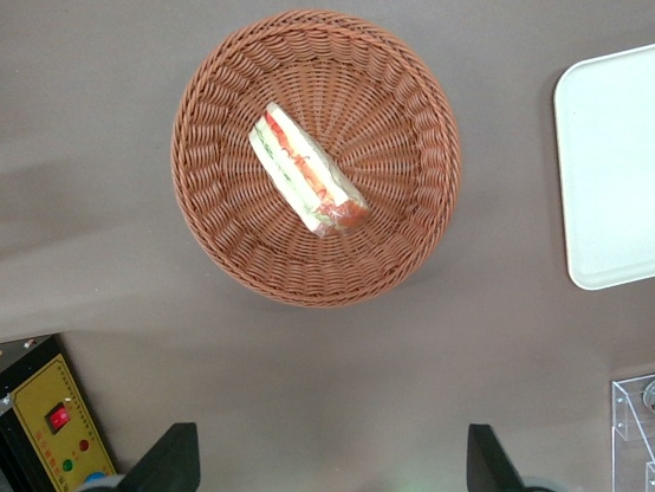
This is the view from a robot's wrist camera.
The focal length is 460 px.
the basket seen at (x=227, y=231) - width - 29 cm
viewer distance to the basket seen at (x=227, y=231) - 51 cm
